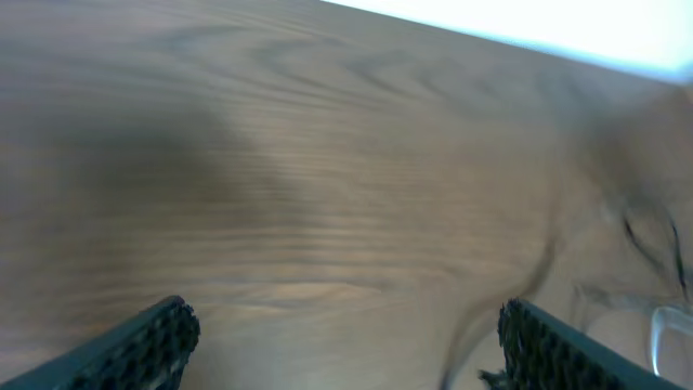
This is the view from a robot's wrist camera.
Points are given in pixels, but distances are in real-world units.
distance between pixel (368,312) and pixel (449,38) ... 41.1 cm
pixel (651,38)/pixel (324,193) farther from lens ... pixel (651,38)
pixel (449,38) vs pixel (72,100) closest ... pixel (72,100)
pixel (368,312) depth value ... 30.0 cm
